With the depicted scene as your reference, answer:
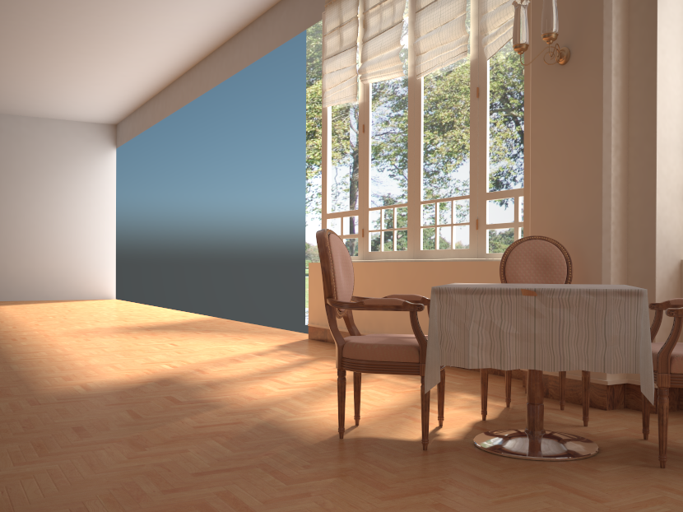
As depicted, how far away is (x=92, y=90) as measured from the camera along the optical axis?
13.5 meters

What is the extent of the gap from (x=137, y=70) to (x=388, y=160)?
7029mm

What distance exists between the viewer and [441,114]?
235 inches

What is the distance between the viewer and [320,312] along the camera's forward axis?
7424 millimetres

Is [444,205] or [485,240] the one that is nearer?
[485,240]

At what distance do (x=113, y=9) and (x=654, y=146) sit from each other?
7.52 meters

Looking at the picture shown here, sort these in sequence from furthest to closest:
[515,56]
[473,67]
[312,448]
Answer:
1. [473,67]
2. [515,56]
3. [312,448]

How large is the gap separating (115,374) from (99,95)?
1010cm

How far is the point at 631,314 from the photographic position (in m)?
2.64

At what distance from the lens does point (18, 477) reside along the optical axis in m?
2.58

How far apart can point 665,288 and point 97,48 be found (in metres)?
9.43

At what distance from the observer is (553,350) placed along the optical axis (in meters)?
2.70

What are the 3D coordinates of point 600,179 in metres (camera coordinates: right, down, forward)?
(1.38, -0.41, 3.92)

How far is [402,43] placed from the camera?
6.47m

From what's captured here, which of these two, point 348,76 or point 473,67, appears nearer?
point 473,67

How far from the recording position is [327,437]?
3.21 meters

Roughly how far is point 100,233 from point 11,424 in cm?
1374

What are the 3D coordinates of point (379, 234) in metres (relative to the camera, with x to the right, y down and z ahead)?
(0.35, -0.20, 6.76)

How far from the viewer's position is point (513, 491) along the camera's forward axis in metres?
2.44

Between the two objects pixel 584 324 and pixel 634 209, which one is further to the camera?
pixel 634 209

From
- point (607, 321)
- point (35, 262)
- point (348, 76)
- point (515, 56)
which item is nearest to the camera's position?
point (607, 321)

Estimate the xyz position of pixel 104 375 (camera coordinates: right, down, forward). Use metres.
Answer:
(-1.63, 0.82, 4.99)

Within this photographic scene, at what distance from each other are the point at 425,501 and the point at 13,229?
1525 centimetres
